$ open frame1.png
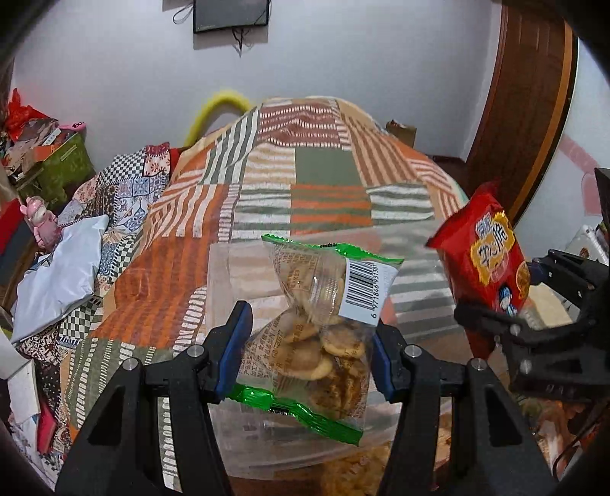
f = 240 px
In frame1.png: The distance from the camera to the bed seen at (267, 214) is 0.308m.
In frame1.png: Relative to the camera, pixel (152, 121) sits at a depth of 1.040m.
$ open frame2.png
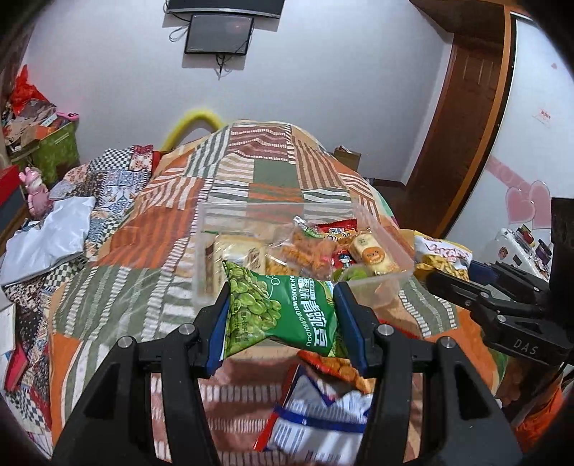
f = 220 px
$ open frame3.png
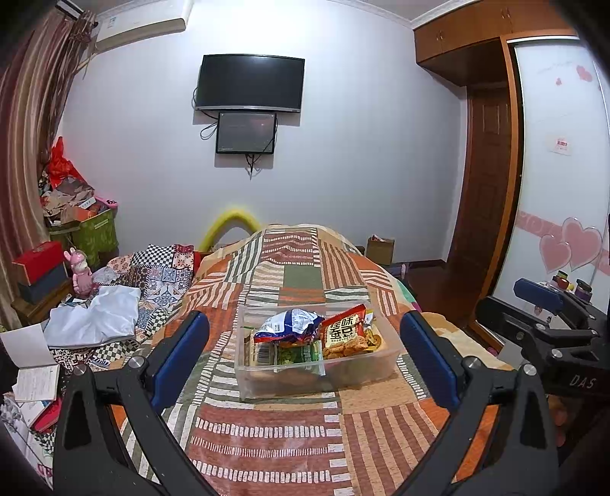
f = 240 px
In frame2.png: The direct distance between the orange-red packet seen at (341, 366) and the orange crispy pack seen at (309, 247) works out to 0.145m.
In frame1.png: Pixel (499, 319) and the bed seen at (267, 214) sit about 0.281m from each other.
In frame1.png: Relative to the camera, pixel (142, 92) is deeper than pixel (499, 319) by 0.785m.
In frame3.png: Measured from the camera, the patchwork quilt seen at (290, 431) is 0.233m away.
